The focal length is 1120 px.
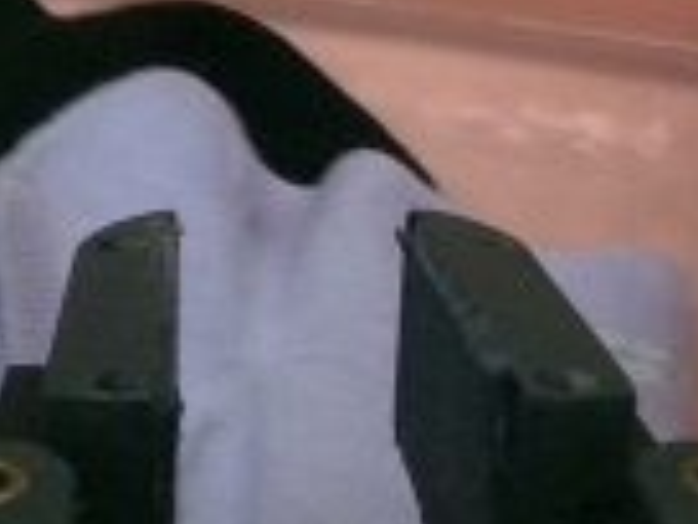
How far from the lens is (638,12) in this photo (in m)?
0.210

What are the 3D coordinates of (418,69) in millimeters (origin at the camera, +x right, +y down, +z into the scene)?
(12, -36, 214)

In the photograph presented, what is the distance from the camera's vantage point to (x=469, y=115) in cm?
20.8

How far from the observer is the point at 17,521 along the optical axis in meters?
0.064

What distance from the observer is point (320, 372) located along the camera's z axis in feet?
0.445

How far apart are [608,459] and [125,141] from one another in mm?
96

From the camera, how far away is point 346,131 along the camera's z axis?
0.603ft

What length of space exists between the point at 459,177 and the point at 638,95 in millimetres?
37

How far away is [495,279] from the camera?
0.093 meters

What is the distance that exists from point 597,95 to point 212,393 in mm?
109

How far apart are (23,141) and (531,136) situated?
3.65 inches

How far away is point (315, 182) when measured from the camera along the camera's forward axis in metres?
0.174

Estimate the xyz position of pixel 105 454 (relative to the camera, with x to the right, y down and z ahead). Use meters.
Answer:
(-0.016, 0.013, 0.073)

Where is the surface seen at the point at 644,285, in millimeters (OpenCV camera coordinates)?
(44, 3, 177)

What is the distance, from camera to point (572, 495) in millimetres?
78

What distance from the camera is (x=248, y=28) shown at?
0.617 feet
